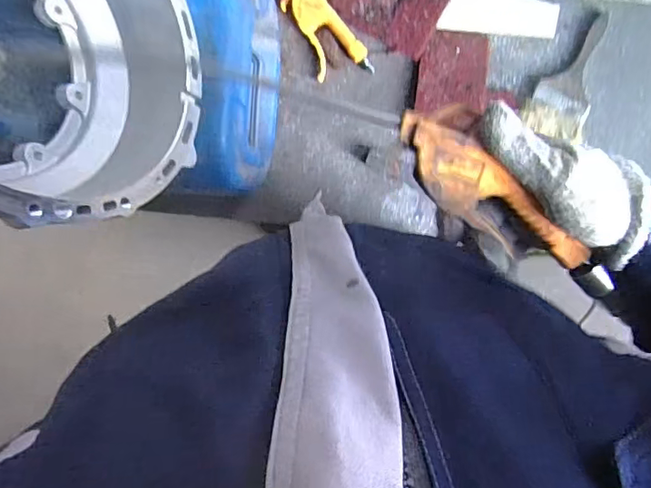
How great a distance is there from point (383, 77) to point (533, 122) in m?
0.24

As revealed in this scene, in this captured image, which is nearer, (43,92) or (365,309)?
(365,309)

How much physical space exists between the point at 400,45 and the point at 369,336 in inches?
28.19

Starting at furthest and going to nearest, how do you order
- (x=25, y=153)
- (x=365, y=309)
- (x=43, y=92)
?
(x=43, y=92) → (x=25, y=153) → (x=365, y=309)

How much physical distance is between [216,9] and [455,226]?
42.5cm

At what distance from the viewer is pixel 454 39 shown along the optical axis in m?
0.82

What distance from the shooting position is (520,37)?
2.674ft

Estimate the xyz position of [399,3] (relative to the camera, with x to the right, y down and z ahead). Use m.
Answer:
(0.115, -0.363, 0.808)

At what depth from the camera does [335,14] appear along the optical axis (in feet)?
2.67

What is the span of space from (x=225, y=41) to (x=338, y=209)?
32.8cm

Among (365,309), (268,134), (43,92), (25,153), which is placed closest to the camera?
(365,309)

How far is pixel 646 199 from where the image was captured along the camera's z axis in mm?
272

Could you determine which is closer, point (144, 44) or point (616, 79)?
point (144, 44)

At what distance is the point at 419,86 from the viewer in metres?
0.82

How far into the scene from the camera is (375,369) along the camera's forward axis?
179 mm

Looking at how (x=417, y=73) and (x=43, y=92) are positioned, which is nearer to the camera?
(x=43, y=92)

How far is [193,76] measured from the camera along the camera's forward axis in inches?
23.62

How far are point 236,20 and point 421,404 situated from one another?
557 mm

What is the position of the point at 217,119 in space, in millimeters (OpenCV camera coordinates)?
(-115, -139, 631)

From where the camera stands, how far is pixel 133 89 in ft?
2.05

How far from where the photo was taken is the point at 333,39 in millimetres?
824

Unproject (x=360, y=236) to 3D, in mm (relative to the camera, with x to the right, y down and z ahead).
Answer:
(22, -4, 314)

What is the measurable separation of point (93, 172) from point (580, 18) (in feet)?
2.35
